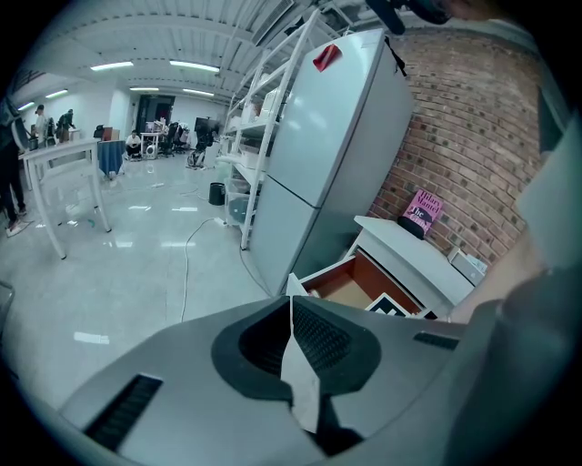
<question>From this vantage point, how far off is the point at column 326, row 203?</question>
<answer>Approx. 22.0 inches.</answer>
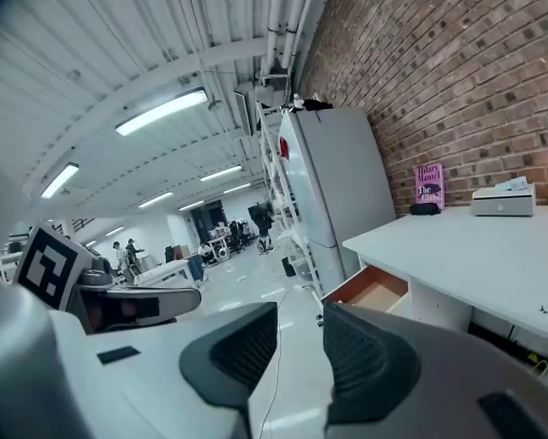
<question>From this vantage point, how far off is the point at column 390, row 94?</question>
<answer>Approx. 26.9 inches.</answer>
